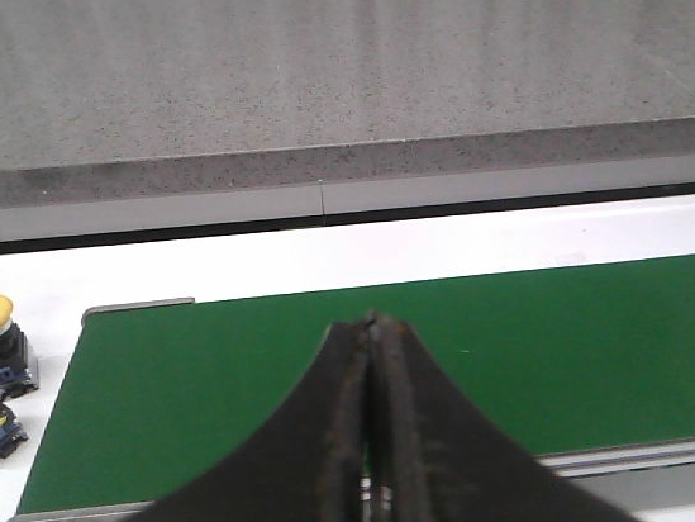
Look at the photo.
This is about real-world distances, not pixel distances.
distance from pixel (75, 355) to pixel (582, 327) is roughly 0.334m
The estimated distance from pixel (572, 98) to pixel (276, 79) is 0.313m.
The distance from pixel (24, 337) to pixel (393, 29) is 0.544m.
